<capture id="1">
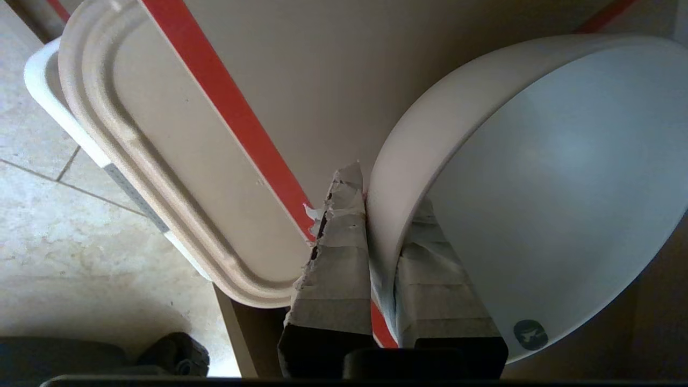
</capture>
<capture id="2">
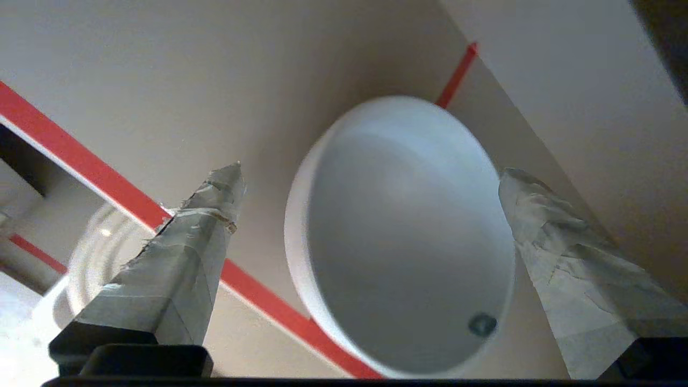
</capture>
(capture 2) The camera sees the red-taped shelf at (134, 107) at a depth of 14.9 cm.
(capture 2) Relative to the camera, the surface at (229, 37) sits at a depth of 17.6 cm.
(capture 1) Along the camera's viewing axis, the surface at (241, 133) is 11.9 cm out.
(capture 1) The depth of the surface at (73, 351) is 52.9 cm.
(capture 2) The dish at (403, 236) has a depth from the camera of 17.8 cm.
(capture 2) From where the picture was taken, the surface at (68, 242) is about 45.8 cm away.
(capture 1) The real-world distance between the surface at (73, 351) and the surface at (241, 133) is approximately 61.3 cm.
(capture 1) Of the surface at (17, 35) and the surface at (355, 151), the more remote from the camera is the surface at (17, 35).
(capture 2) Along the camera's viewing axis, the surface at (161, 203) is 15.0 cm out.
